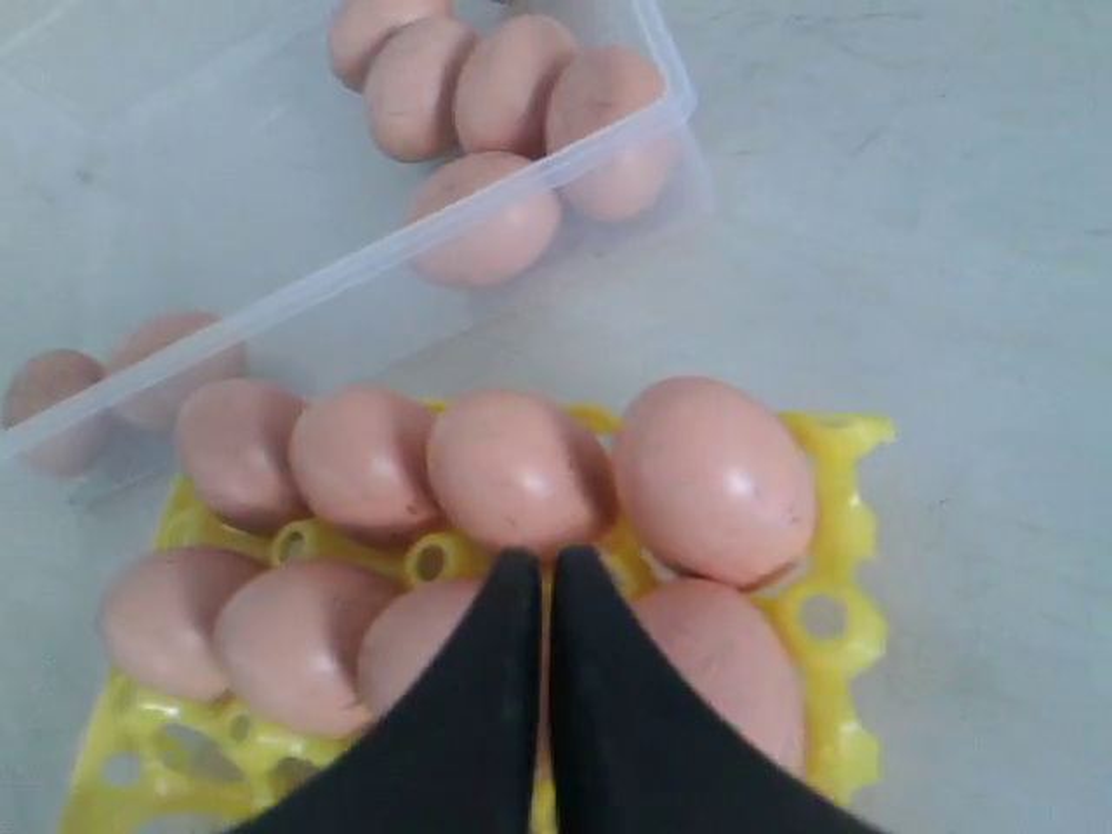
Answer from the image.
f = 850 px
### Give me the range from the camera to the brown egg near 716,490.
Around 17.1 centimeters

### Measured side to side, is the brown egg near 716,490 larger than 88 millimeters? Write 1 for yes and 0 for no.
0

